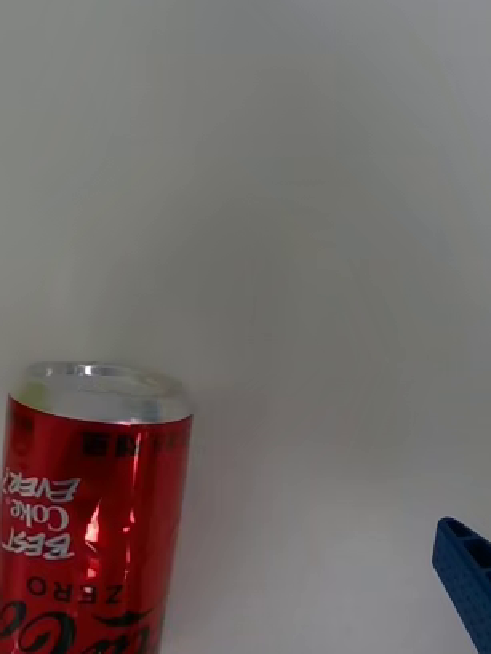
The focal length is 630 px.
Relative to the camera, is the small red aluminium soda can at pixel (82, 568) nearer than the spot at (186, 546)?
Yes
